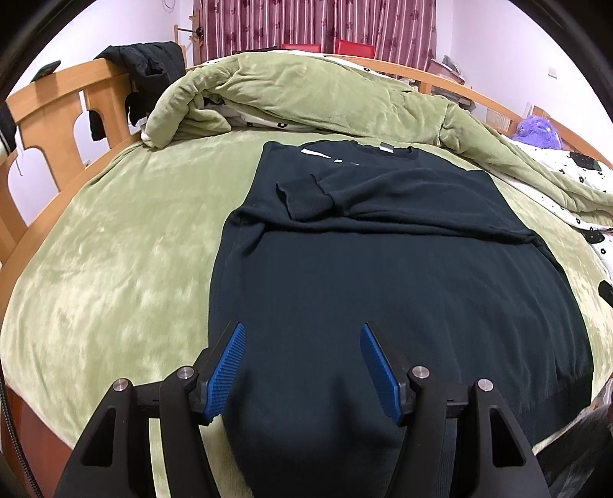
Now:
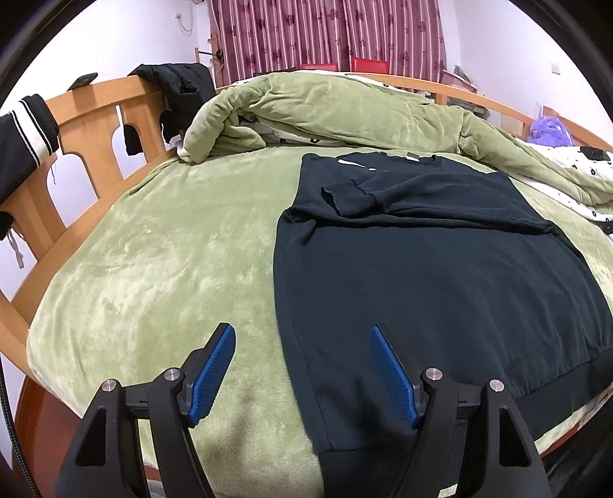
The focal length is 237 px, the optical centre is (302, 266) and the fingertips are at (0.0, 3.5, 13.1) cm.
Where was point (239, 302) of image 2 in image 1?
[176, 323]
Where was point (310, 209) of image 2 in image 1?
[258, 211]
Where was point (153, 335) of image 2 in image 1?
[100, 353]
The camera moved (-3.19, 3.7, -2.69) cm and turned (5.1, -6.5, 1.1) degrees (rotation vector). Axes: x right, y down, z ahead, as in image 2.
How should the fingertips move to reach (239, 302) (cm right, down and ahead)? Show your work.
In image 1: (176, 323)
Lens distortion: too large to triangulate
Depth ≈ 22.9 cm
Right of the camera ≈ -6.4 cm
Down from the camera ≈ 3.6 cm
Offset = (right, down, depth) - fingertips = (-6.4, 3.6, 22.9) - (0.0, 3.5, 13.1) = (-6.4, 0.1, 9.8) cm
Between the fingers? no
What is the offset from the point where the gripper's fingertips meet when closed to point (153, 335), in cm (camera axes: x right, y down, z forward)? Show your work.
In image 1: (100, 353)
Lens distortion: too large to triangulate
Depth ≈ 20.2 cm
Right of the camera ≈ -15.4 cm
Down from the camera ≈ 7.1 cm
Offset = (right, down, depth) - fingertips = (-15.4, 7.1, 20.2) - (0.0, 3.5, 13.1) = (-15.4, 3.6, 7.1) cm
Between the fingers? no
